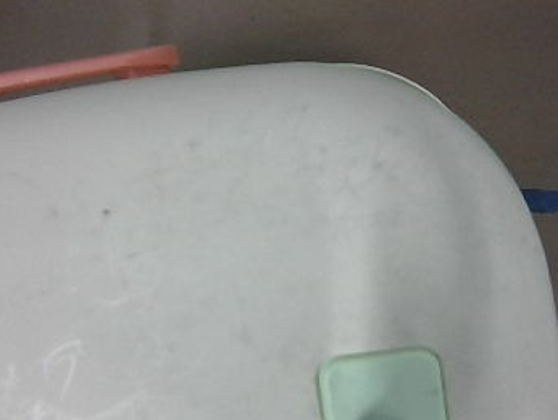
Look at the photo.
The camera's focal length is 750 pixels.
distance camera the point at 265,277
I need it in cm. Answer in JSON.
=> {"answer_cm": 15.2}
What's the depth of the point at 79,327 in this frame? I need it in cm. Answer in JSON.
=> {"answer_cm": 16.0}
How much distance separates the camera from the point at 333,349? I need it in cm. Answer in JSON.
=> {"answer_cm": 15.3}
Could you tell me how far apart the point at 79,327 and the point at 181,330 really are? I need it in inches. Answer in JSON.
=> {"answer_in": 0.8}
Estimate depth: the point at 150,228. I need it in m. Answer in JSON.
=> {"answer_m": 0.154}
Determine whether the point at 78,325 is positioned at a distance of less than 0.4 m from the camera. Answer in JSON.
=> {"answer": true}
